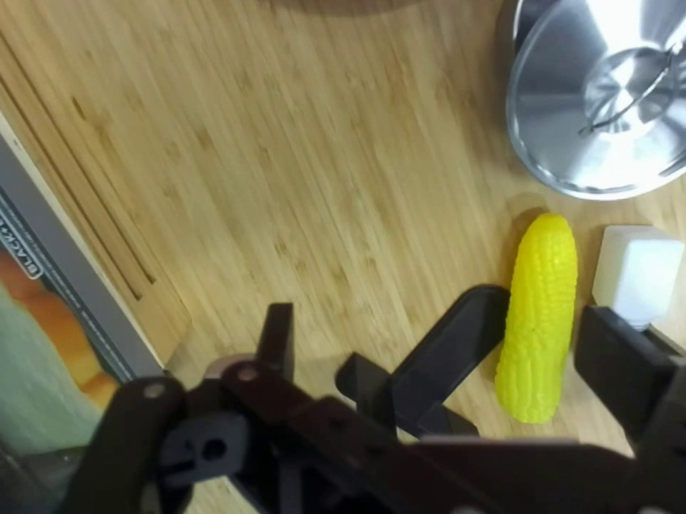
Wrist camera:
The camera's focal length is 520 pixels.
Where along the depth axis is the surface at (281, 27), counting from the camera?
12.7 inches
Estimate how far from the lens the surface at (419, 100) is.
13.2 inches
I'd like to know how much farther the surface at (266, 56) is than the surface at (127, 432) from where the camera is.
9.3 inches
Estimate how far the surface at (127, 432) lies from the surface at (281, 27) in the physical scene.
11.3 inches
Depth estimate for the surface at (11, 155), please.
11.2 inches
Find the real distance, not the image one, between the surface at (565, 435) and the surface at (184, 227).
13.8 inches
